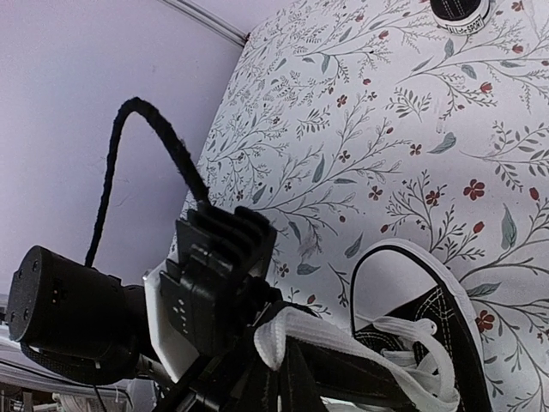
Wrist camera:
[INFO] camera-to-pixel 180,336 distance: 11.1 centimetres
[INFO] camera-to-pixel 420,25 distance: 26.3 centimetres
[INFO] camera-to-pixel 266,168 distance: 41.1 centimetres
[INFO] camera-to-pixel 467,212 distance: 18.6 centimetres
[INFO] camera-to-pixel 242,141 distance: 49.9 centimetres
[INFO] camera-to-pixel 377,367 distance: 11.6 centimetres
[INFO] pixel 177,267 depth (from camera): 7.5 centimetres
[INFO] Euclidean distance pixel 242,141 to pixel 266,168: 11.5 centimetres
